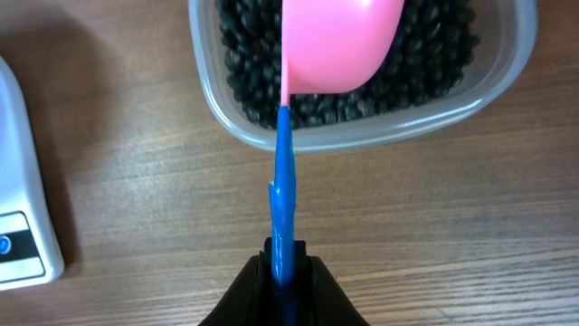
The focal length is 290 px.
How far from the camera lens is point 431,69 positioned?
0.545 feet

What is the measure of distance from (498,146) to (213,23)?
0.669 feet

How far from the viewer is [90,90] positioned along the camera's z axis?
238mm

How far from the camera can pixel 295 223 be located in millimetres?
223

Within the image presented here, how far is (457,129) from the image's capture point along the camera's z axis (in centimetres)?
20.7

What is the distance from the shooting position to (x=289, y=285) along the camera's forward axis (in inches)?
3.13

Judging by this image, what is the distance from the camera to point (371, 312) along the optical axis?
219 mm

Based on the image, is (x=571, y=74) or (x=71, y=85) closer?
(x=571, y=74)

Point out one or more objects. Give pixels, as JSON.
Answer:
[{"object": "pink scoop", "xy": [339, 41]}]

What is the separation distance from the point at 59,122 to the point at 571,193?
0.391 meters

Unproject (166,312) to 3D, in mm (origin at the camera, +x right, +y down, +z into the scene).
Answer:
(-98, 123, 239)

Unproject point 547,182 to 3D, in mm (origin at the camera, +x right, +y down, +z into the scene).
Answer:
(181, 14, 201)

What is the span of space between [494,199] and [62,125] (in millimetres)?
340

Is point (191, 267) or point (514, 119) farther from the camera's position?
point (191, 267)

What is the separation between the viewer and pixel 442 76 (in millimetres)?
164

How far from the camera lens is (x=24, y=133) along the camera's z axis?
0.229m

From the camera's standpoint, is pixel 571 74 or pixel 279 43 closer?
pixel 279 43

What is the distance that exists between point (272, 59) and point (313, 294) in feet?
0.446
